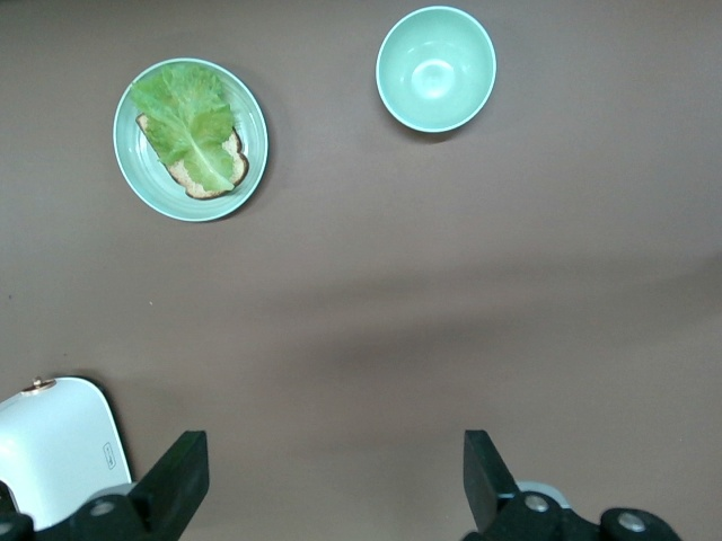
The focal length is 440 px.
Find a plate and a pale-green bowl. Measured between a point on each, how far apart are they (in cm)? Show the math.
Plate: pixel (147, 175), depth ≈ 57.0 cm
Pale-green bowl: pixel (437, 56), depth ≈ 52.2 cm
Difference in the image plane ≈ 39.5 cm
Depth difference = 57.0 − 52.2 = 4.8 cm
Straight-line distance = √(difference in the image plane² + depth difference²) = √(39.5² + 4.8²) = 39.8 cm
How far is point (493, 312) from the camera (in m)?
0.594
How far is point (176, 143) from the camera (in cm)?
54.1
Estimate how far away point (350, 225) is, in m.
0.582
